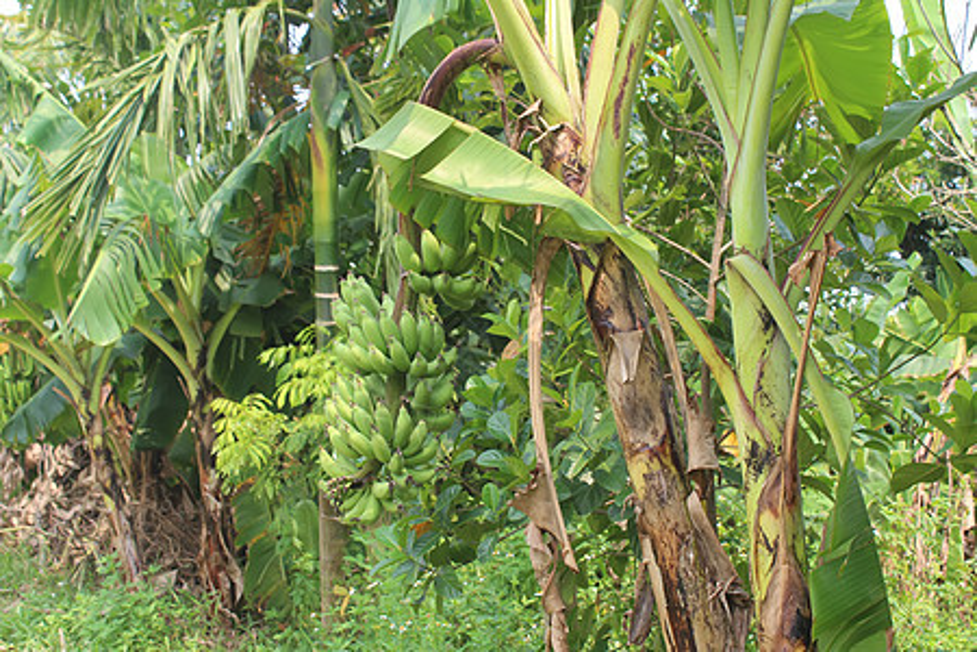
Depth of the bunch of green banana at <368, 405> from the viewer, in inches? The camera is 120.3 inches from the bunch of green banana at <368, 405>.
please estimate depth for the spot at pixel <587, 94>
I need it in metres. Depth: 2.797 metres.
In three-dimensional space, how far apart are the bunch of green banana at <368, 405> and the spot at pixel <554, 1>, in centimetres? The distance is about 113.6 centimetres.
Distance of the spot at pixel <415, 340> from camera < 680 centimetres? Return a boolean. True
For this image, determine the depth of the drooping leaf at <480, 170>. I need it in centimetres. Roughly 274.2 centimetres from the viewpoint.
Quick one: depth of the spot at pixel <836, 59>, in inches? It's about 119.0 inches away.
